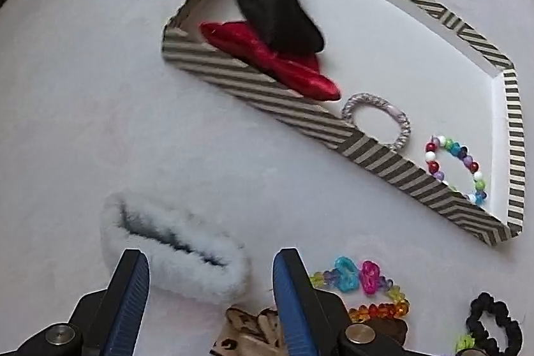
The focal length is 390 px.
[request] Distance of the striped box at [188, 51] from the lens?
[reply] Roughly 10.4 inches.
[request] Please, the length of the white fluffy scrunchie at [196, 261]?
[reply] Roughly 3.0 inches.
